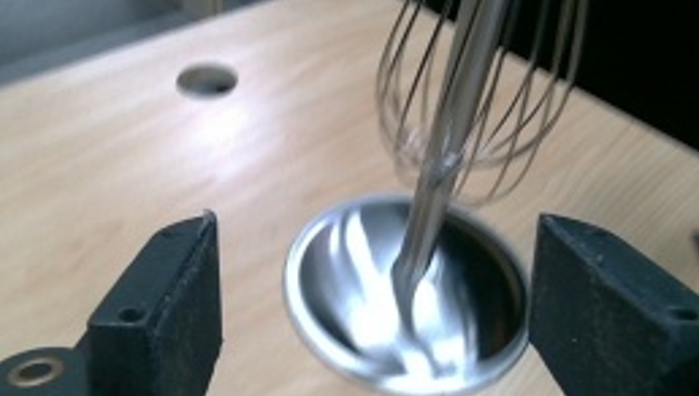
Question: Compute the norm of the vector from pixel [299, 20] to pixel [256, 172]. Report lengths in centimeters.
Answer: 22.1 cm

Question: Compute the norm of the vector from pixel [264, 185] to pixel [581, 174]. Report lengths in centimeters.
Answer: 23.1 cm

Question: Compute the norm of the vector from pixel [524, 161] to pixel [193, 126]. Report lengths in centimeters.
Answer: 24.6 cm

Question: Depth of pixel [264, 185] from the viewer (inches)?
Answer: 15.6 in

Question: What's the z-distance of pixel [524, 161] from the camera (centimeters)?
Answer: 44.5 cm

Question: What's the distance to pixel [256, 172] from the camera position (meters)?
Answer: 0.404 m

